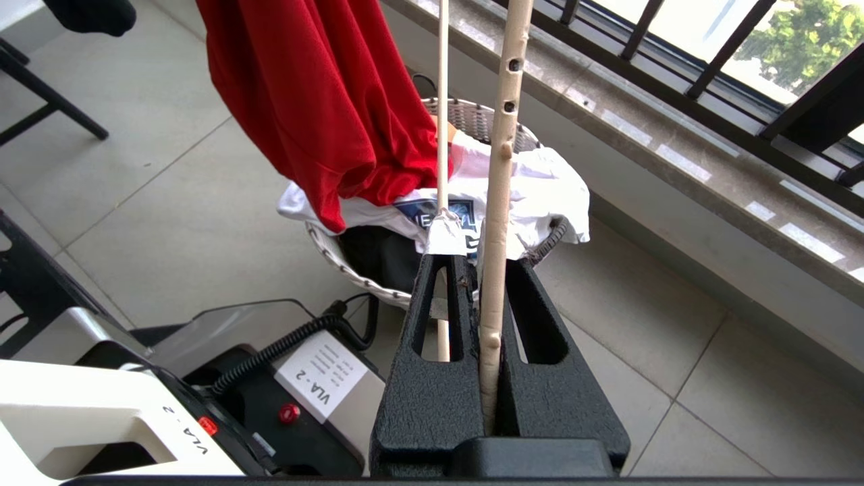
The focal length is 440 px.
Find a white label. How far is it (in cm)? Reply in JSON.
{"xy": [322, 370], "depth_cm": 63.7}
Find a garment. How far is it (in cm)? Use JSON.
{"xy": [307, 69], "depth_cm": 35.9}
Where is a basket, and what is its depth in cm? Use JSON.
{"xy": [469, 115], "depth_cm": 73.0}
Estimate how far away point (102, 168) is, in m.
1.08
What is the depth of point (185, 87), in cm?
117.5
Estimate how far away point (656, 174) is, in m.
0.78
